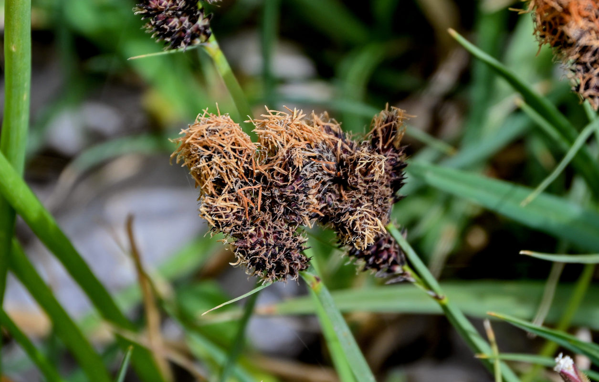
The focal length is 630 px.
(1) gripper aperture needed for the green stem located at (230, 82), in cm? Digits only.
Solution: 0.2
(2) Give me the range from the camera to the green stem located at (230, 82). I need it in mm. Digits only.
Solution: 109
